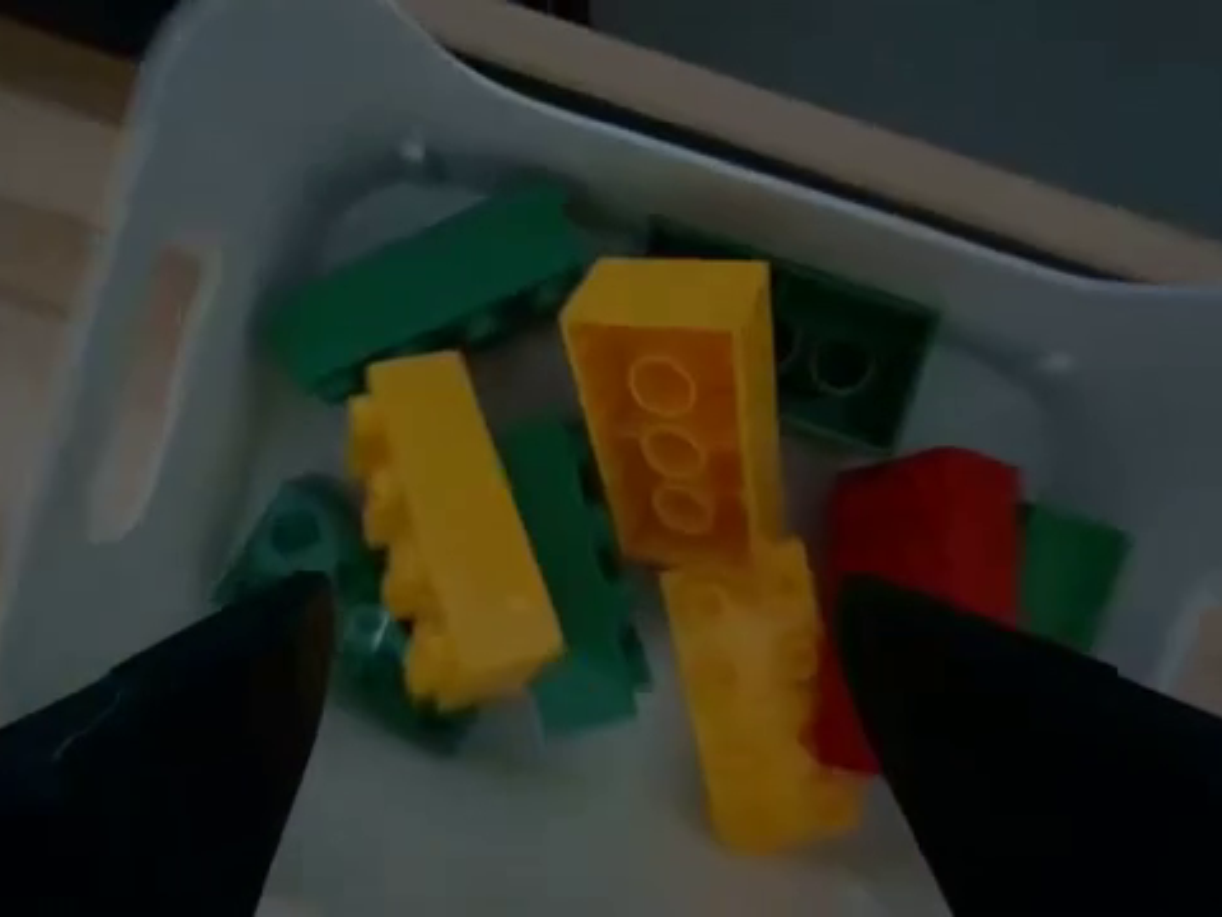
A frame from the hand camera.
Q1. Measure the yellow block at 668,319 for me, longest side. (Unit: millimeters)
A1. It measures roughly 58 mm.

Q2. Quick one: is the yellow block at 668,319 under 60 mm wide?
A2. yes

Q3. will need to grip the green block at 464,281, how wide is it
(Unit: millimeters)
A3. About 22 mm, judging by the image.

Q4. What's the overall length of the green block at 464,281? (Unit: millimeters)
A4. Around 64 mm long.

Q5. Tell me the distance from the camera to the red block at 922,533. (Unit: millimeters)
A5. Its depth is about 158 mm.

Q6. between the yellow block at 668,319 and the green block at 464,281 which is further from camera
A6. The green block.

